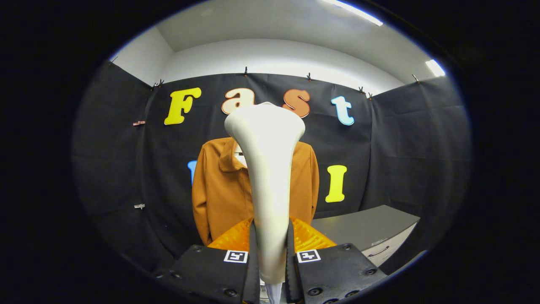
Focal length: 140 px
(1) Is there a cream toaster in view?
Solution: No
